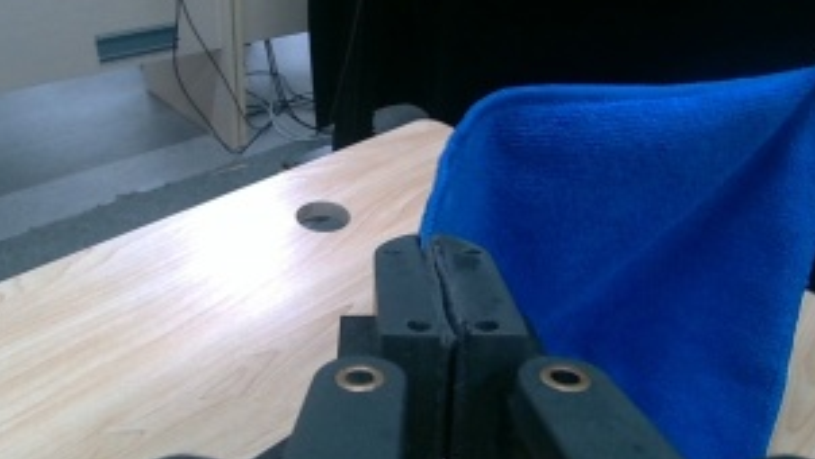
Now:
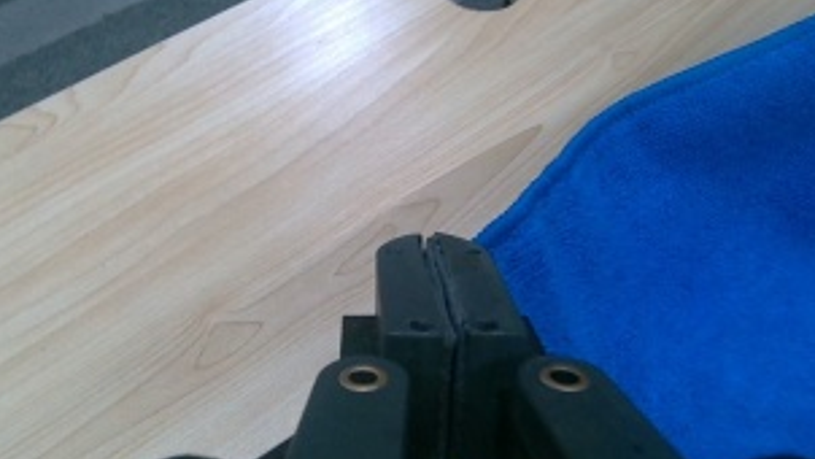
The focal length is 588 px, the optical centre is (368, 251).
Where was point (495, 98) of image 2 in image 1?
[324, 286]
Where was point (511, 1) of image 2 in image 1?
[343, 225]
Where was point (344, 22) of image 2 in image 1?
[225, 237]
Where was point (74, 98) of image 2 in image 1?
[19, 283]
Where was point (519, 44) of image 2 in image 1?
[344, 253]
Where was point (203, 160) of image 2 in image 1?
[113, 325]
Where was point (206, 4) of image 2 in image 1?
[127, 221]
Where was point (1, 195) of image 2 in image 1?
out of view
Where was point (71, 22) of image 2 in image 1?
out of view
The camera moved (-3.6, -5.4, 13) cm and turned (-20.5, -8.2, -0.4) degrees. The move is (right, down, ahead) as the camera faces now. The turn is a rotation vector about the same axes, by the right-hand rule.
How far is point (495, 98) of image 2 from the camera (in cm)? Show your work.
In image 1: (324, 286)
Lens distortion: small
Without the rotation = (324, 286) rotated by (20.5, 8.2, 0.4) degrees = (410, 70)
Disparity in x = 410 - 495 = -85 px
Pixels from centre = 410 - 368 = 42 px
Depth = (focal length * move right - pixels from centre * move ahead) / disparity = (588 * (-3.6) - 42 * 13) / (-85) = (-2116.8 - 546) / (-85) = -2662.8 / (-85) = 31.3 cm
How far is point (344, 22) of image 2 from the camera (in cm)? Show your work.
In image 1: (225, 237)
Lens distortion: small
Without the rotation = (225, 237) rotated by (20.5, 8.2, 0.4) degrees = (306, 17)
Disparity in x = 306 - 344 = -38 px
Pixels from centre = 306 - 368 = -62 px
Depth = (focal length * move right - pixels from centre * move ahead) / disparity = (588 * (-3.6) - (-62) * 13) / (-38) = (-2116.8 - (-806)) / (-38) = -1310.8 / (-38) = 34.5 cm
